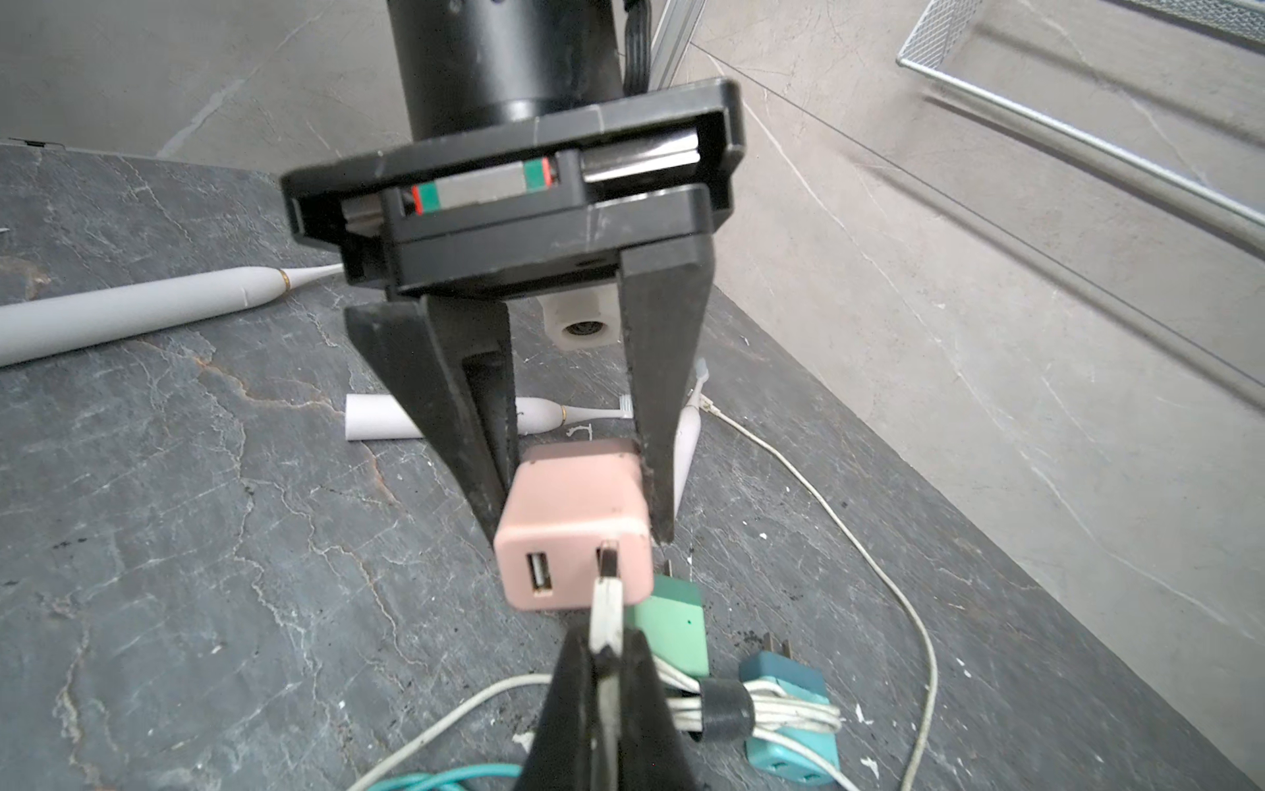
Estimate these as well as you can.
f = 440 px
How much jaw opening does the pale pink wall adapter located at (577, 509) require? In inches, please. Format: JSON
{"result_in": 1.5}
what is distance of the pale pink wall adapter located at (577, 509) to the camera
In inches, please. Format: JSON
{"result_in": 4.5}
